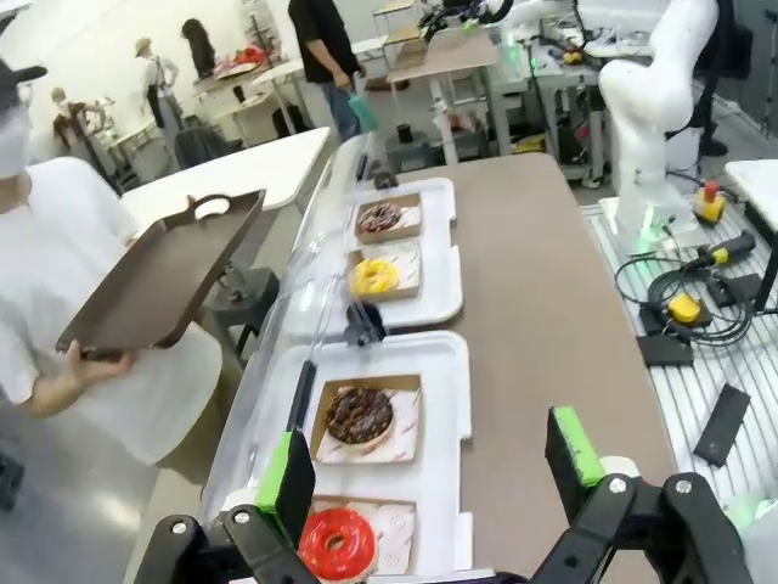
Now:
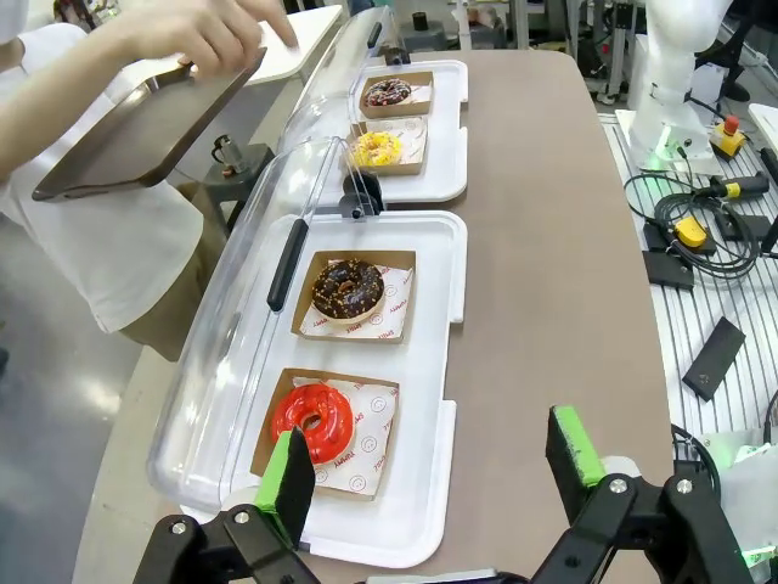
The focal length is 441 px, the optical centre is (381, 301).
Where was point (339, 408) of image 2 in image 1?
[361, 528]
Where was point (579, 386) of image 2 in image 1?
hidden
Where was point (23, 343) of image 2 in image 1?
[39, 460]
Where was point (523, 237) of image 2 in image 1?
[521, 346]
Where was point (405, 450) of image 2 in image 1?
[426, 563]
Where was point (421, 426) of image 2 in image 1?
[439, 539]
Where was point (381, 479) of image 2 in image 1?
out of view
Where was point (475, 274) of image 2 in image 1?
[479, 388]
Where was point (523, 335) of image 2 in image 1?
[530, 441]
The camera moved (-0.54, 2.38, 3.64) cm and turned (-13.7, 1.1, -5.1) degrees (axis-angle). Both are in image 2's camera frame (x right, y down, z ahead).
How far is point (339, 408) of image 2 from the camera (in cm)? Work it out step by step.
Match in image 1: (361, 528)
Lens distortion: too large to triangulate
Depth by eye ~ 44.7 cm
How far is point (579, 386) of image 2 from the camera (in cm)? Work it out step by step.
Match in image 1: hidden, so can't triangulate
Depth by eye ~ 48.3 cm
